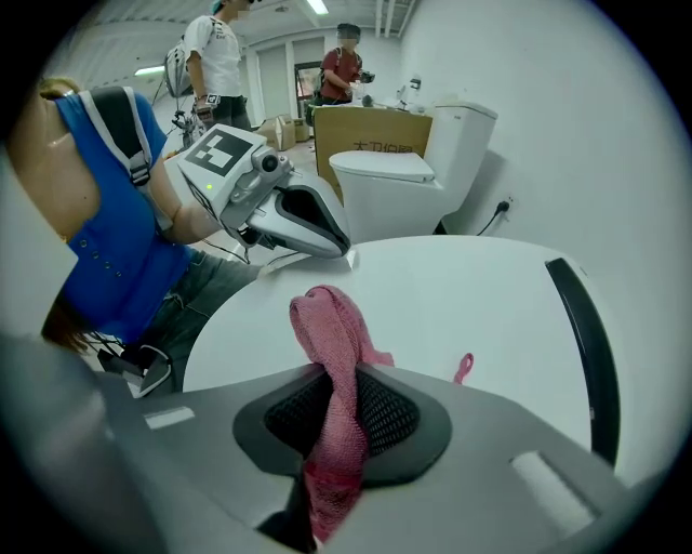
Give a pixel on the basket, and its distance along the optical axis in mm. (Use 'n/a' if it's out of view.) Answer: n/a
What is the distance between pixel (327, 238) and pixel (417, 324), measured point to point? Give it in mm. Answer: 117 mm
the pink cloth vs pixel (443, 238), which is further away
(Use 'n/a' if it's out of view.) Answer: Pixel (443, 238)
